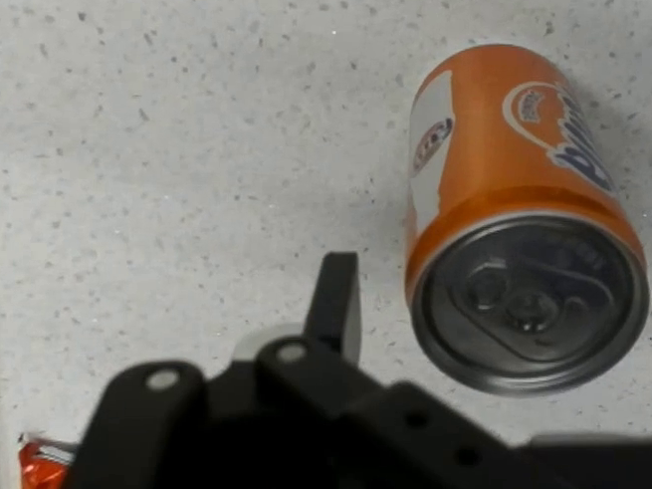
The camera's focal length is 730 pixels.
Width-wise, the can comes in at 4.9 cm.
